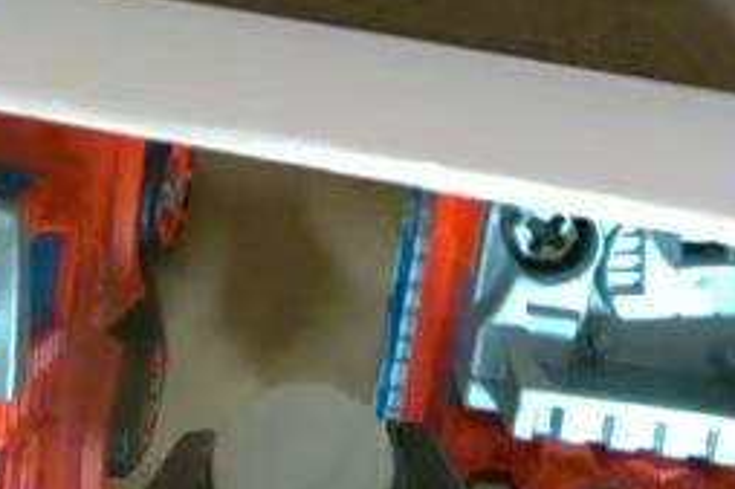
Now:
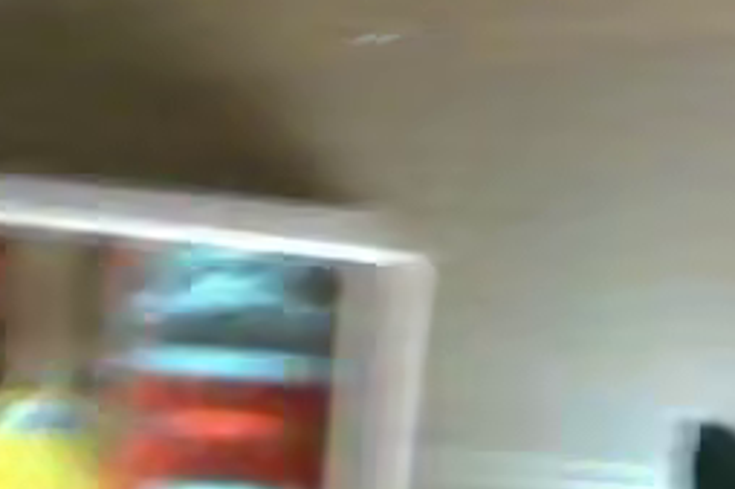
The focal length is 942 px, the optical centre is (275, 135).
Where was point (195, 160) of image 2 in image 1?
[467, 22]
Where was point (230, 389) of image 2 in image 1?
[585, 475]
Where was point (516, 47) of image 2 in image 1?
out of view
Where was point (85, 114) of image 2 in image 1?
out of view
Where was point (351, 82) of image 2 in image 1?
out of view
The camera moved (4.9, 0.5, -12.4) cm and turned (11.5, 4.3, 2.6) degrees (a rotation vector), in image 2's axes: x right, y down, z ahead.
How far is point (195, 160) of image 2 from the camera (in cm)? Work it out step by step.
Same point in image 1: (467, 22)
Lens distortion: small
With the camera's turn undone = (467, 22) rotated by (-11.5, -4.3, -2.6) degrees = (392, 205)
Shift in x = 392 − 195 = 197 px
Pixels from centre = 392 − 275 = 117 px
Depth = (focal length × move right − pixels from centre × move ahead) ÷ shift = (942 × 4.9 − 117 × (-12.4)) ÷ 197 = (4615.8 − (-1450.8)) ÷ 197 = 6066.6 ÷ 197 = 30.8 cm
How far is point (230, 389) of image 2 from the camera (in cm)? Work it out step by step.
Same point in image 1: (585, 475)
Lens distortion: small
With the camera's turn undone = (585, 475) rotated by (-11.5, -4.3, -2.6) degrees = (555, 683)
Shift in x = 555 − 230 = 325 px
Pixels from centre = 555 − 275 = 280 px
Depth = (focal length × move right − pixels from centre × move ahead) ÷ shift = (942 × 4.9 − 280 × (-12.4)) ÷ 325 = (4615.8 − (-3472)) ÷ 325 = 8087.8 ÷ 325 = 24.9 cm
